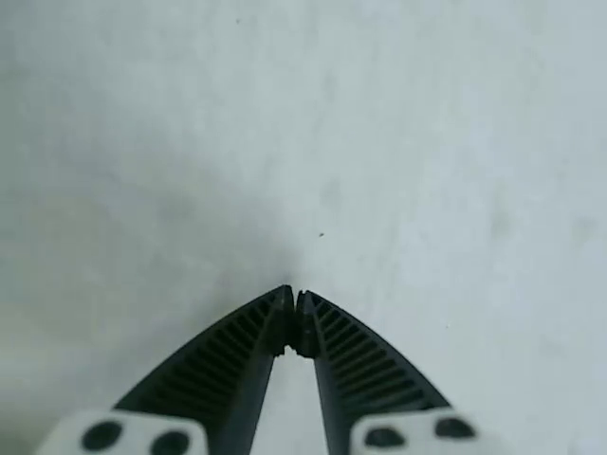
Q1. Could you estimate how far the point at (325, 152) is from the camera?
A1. 14.7 cm

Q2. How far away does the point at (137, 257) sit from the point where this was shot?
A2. 13.4 cm

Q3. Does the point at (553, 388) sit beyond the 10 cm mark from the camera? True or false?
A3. true

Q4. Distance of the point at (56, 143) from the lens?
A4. 12.3 cm

